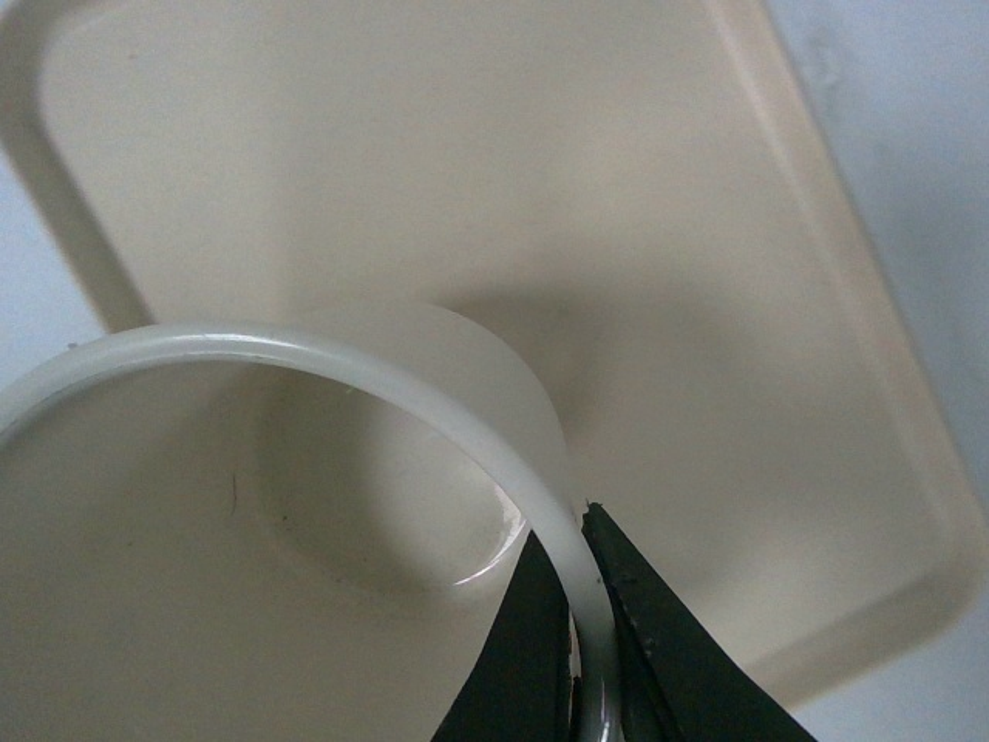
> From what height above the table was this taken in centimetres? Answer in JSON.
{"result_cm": 19.7}
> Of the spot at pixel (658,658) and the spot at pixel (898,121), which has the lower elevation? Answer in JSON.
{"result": "spot at pixel (898,121)"}
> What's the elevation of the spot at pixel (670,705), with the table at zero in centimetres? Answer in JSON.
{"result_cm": 13.9}
